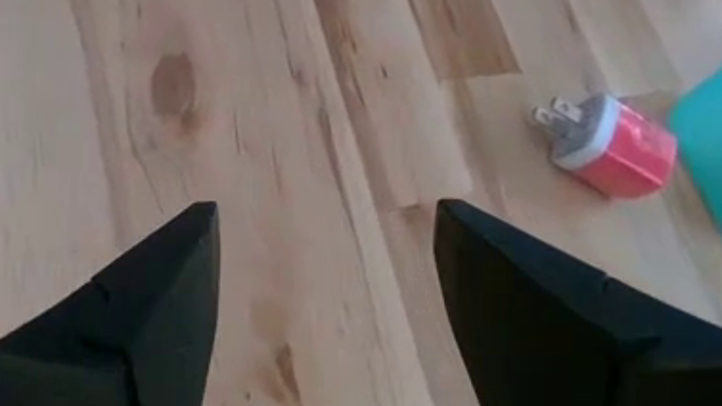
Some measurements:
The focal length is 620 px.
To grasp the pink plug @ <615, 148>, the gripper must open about 3.3 cm.
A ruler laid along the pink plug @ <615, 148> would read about 5.1 cm.
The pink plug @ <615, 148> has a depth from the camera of 23.6 cm.
